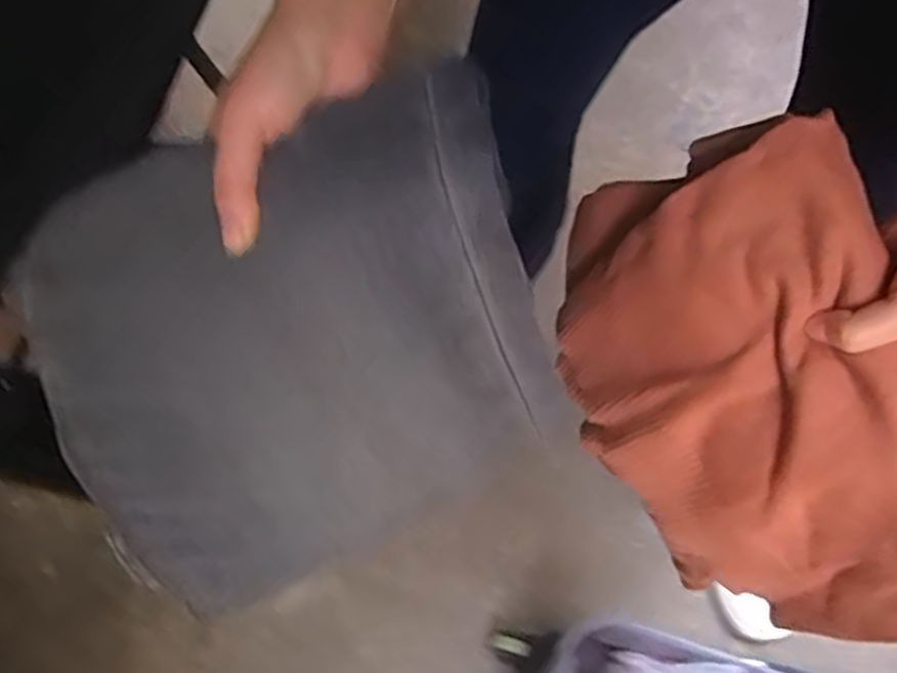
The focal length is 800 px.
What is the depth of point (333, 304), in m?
0.368
